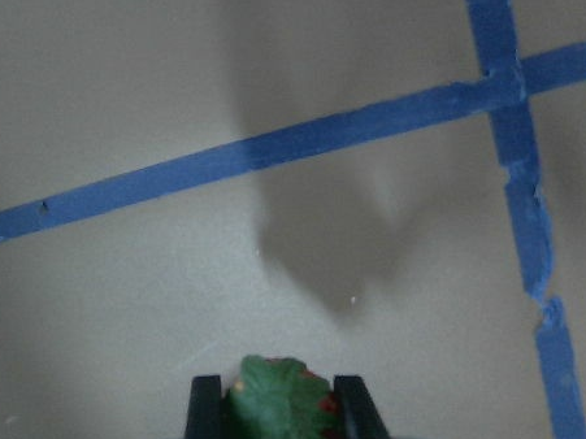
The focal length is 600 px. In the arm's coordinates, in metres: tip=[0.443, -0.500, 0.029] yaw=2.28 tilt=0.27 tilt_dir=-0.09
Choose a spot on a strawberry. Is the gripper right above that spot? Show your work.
Strawberry: pixel (280, 408)
Where the gripper would land: (277, 414)
Gap right in the picture ≈ 0.003 m
Gap up in the picture ≈ 0.016 m
Picture right, in the arm's axes = (cos(yaw), sin(yaw)) = (cos(2.28), sin(2.28)) = (-0.651, 0.759)
Picture up, in the arm's axes = (-sin(yaw), cos(yaw)) = (-0.759, -0.651)
Move = gap right · picture right + gap up · picture up = 0.003 · (-0.651, 0.759) + 0.016 · (-0.759, -0.651) = (-0.014, -0.008) m
New position = tip + move = (0.443, -0.500) + (-0.014, -0.008) = (0.429, -0.508) m
Distance to move = √((-0.014)² + (-0.008)²) = 0.016 m
Lined up (within 0.02 m)? 0.016 < 0.02, so yes
